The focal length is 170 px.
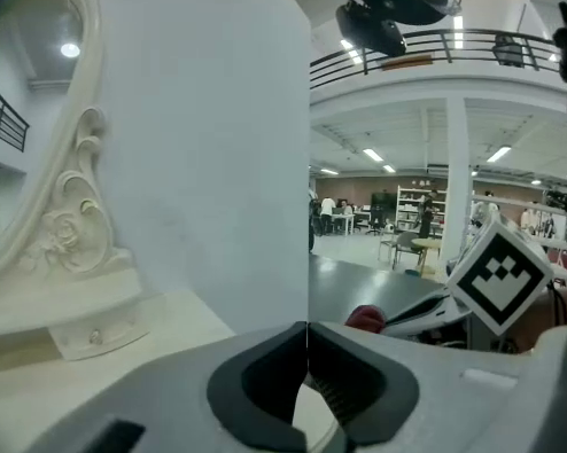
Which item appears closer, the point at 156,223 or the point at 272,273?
the point at 156,223

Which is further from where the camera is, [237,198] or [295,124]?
[295,124]

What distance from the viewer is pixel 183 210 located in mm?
368

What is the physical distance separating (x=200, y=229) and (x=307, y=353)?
383mm

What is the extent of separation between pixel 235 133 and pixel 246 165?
0.299 feet

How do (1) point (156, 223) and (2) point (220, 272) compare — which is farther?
(2) point (220, 272)

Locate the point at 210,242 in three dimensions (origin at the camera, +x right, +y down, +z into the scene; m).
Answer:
(-0.182, 0.038, 0.422)

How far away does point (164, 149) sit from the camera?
32.1 centimetres

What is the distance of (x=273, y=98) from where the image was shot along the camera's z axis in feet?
1.679

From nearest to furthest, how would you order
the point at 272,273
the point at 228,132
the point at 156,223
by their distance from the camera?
the point at 156,223 < the point at 228,132 < the point at 272,273

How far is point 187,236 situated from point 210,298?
0.569 ft

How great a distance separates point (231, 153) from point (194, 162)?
0.338 feet

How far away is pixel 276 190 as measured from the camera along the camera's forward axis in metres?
0.569

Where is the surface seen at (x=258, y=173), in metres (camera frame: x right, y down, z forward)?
(-0.075, -0.158, 0.513)

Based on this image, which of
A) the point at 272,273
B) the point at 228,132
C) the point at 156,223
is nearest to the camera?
the point at 156,223

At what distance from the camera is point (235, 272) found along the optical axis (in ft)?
1.576

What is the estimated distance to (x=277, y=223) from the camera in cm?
58.4

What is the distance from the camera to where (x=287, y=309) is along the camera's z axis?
65.7 cm

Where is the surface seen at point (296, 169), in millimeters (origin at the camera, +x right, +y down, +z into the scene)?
(47, -215, 635)

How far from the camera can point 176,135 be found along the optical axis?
33.3 cm

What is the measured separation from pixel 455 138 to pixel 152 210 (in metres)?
2.840

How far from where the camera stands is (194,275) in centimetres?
39.4

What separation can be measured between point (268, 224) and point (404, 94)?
2.967 meters
